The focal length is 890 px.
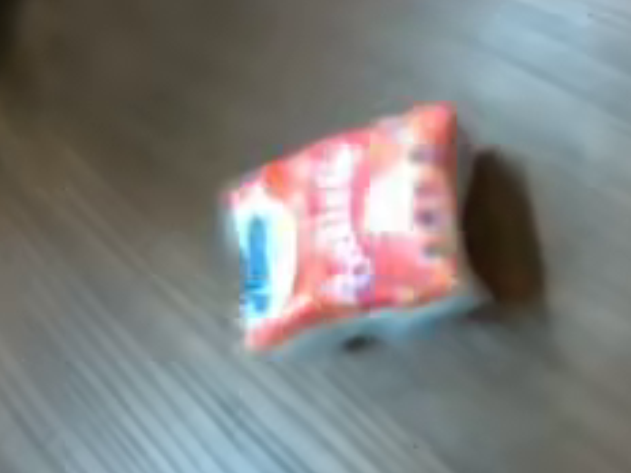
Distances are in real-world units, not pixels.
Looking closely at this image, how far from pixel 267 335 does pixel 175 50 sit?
0.129 metres

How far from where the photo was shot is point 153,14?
330mm

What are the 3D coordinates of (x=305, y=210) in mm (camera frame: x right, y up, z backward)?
(-2, 6, -234)

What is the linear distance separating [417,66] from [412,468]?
11.8cm

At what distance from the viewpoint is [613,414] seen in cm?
21.6

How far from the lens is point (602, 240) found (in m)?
0.225

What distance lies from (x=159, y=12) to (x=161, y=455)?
156 mm

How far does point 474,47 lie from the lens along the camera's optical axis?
10.02 inches

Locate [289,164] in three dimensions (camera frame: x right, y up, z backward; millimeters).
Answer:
(-6, 19, -245)

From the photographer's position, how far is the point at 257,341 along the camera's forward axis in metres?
0.238

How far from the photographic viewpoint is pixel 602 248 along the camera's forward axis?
0.737 ft

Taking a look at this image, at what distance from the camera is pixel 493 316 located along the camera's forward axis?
0.239 metres

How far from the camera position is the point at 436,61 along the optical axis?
0.261 m

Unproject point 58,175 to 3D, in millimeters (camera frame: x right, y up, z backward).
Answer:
(-96, 22, -349)

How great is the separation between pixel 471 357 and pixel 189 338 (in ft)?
0.342

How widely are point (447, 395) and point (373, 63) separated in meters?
0.103

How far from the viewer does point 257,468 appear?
277 millimetres
